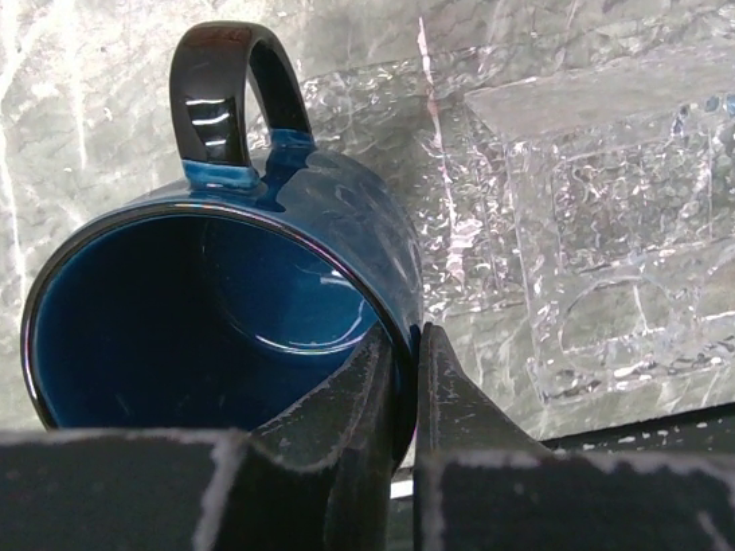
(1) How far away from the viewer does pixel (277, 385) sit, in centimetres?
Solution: 18.3 centimetres
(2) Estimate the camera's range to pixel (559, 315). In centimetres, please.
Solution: 17.6 centimetres
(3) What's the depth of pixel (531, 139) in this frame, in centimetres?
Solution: 15.3 centimetres
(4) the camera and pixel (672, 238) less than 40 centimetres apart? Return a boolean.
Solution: true
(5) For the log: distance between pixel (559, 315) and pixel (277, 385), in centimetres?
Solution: 9.0 centimetres
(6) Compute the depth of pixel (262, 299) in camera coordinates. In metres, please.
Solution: 0.187 metres
